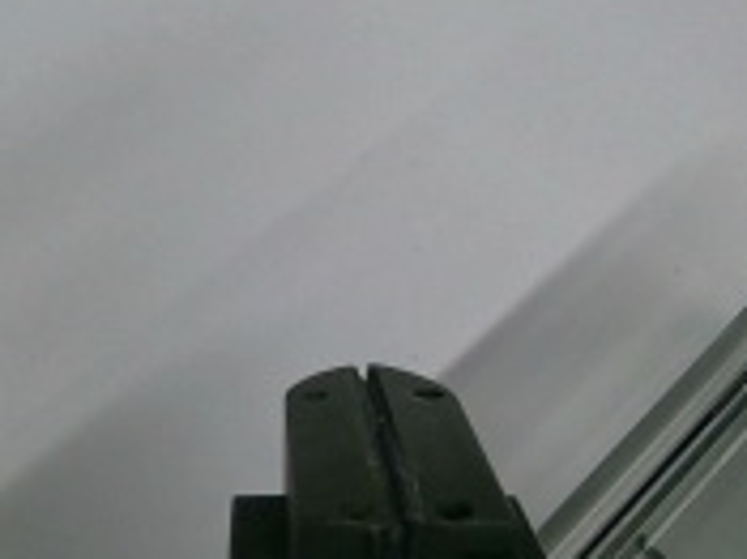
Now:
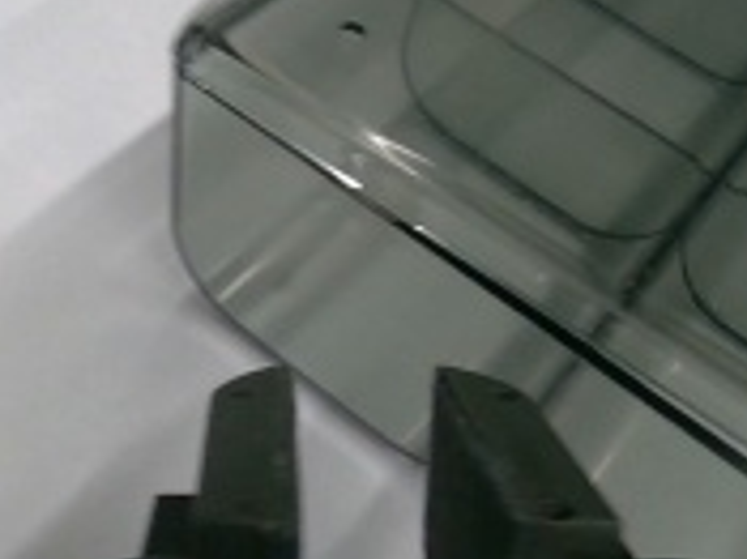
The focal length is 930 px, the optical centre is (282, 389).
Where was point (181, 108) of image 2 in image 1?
moved
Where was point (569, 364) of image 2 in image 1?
moved
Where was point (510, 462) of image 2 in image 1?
on the gripper
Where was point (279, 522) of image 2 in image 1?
on the gripper
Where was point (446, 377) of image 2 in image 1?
on the gripper
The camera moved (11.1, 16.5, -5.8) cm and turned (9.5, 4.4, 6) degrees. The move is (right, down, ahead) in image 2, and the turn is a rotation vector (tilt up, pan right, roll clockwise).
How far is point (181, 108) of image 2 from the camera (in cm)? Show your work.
Same point in image 1: it moved, so can't triangulate
Depth ≈ 12.1 cm
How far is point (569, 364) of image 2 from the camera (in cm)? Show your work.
Same point in image 1: it moved, so can't triangulate
Depth ≈ 10.3 cm
